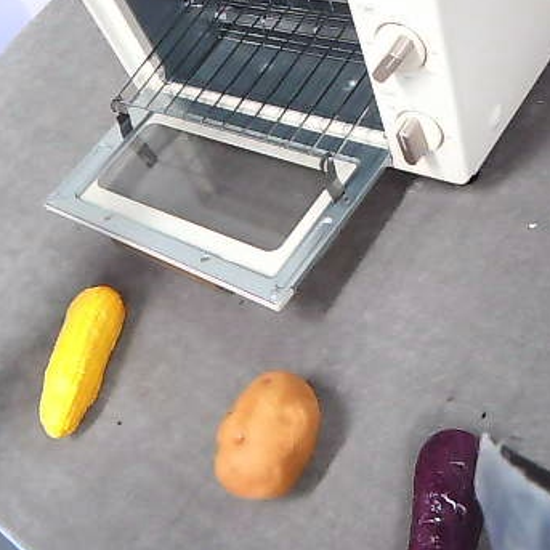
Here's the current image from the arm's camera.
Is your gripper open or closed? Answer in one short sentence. I can't tell, because only a small part of what may be my gripper is in view.
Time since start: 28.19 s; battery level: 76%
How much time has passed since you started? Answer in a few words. 28.19 s
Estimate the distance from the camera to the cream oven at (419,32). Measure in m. 0.441
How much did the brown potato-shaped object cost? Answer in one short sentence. I can't tell its price from the photo.
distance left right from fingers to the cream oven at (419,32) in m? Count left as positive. -0.110
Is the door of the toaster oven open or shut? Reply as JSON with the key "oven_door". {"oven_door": "open"}
